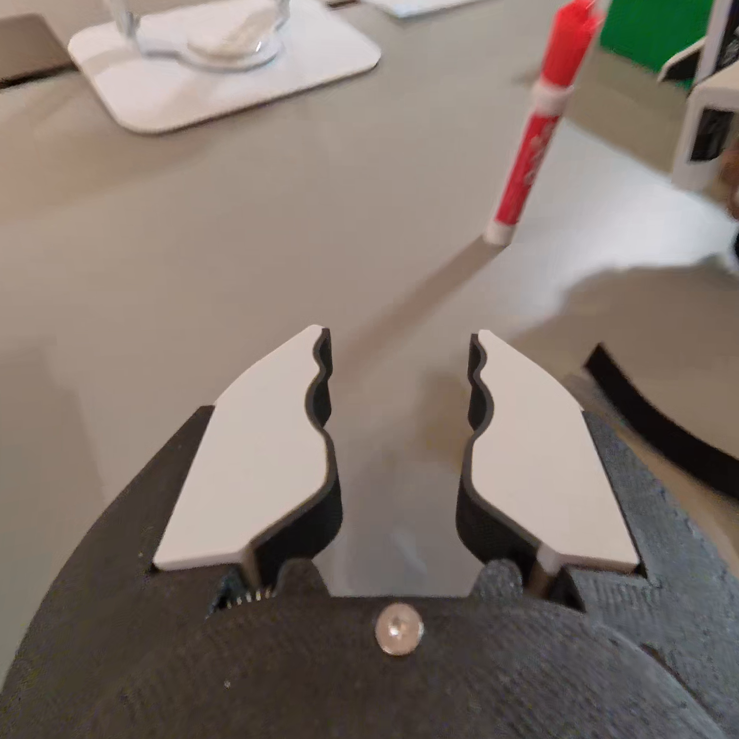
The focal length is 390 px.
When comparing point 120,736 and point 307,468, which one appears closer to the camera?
point 120,736

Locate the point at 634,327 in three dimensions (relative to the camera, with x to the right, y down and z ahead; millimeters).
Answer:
(157, -24, 217)

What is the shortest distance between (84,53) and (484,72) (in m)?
0.339

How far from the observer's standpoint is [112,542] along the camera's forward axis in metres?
0.069

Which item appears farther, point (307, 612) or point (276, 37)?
point (276, 37)

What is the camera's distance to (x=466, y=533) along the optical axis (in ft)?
0.248

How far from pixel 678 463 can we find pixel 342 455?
16.2 centimetres

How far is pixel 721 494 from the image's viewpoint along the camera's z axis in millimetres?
172

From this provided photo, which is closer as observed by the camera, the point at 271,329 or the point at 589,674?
the point at 589,674

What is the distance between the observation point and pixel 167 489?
0.077 meters

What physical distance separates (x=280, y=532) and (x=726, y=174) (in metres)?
0.289

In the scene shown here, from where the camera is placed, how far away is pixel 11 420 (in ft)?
0.646

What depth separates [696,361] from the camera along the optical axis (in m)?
0.205

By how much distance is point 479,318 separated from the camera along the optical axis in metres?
0.221

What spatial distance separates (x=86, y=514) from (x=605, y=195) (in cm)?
35.9

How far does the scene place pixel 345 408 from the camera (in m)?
0.197

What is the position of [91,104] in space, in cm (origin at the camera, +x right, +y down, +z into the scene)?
(-20.8, -20.0, 31.5)

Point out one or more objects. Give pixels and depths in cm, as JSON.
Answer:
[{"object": "grey table", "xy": [192, 274], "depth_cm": 23.7}, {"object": "red marker", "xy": [540, 123], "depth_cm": 17.8}, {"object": "black strap", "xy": [696, 456], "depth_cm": 17.7}]
